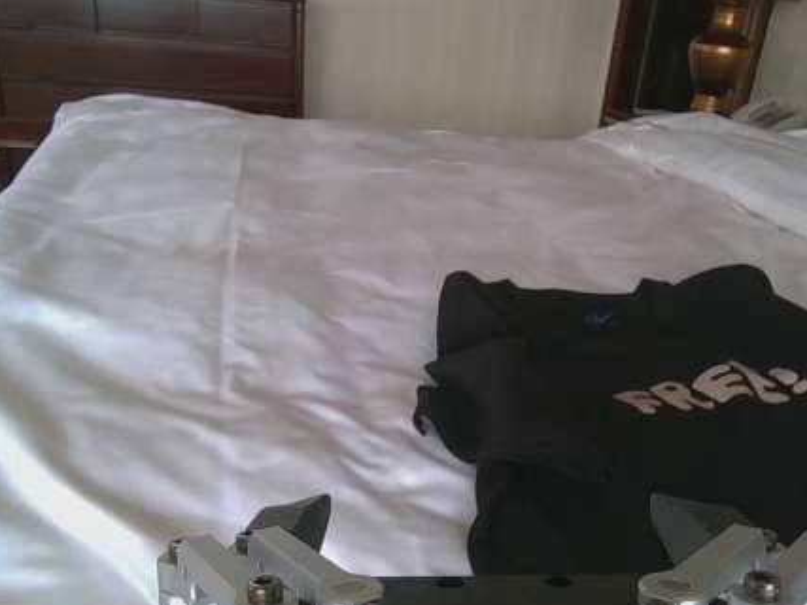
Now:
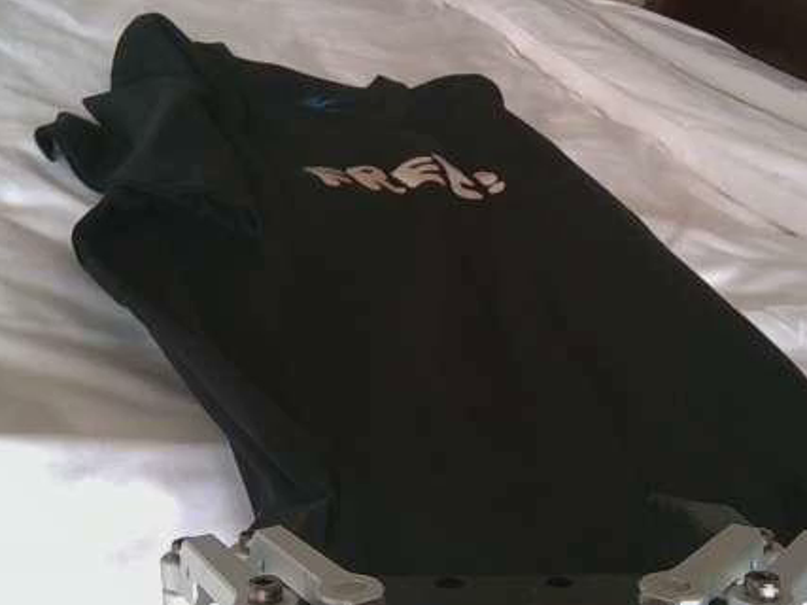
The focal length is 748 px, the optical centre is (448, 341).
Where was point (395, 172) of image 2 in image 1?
[697, 385]
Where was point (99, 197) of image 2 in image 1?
[473, 469]
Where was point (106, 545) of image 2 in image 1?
out of view
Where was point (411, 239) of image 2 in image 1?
[742, 463]
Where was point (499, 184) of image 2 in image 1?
[803, 382]
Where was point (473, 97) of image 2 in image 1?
[743, 288]
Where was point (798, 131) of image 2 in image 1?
out of view
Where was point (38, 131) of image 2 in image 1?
[414, 413]
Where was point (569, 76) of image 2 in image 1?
out of view
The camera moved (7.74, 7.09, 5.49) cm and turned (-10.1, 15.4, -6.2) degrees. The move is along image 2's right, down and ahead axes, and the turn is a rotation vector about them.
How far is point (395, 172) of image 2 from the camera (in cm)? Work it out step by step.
Match in image 1: (697, 385)
Lens distortion: small
With the camera's turn undone = (697, 385) rotated by (10.1, -15.4, 6.2) degrees = (489, 268)
Shift in y = 268 - 172 = 96 px
Pixels from centre = 268 - 341 = -73 px
Depth = (focal length * move down - pixels from centre * move ahead) / shift = (748 * 7.09 - (-73) * 5.49) / 96 = (5303.32 - (-400.77)) / 96 = 5704.09 / 96 = 59.4 cm
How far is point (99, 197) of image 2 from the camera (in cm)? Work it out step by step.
Match in image 1: (473, 469)
Lens distortion: small
With the camera's turn undone = (473, 469) rotated by (10.1, -15.4, 6.2) degrees = (262, 328)
Shift in x = 262 - 99 = 163 px
Pixels from centre = 262 - 448 = -186 px
Depth = (focal length * move right - pixels from centre * move ahead) / shift = (748 * 7.74 - (-186) * 5.49) / 163 = (5789.52 - (-1021.14)) / 163 = 6810.66 / 163 = 41.8 cm
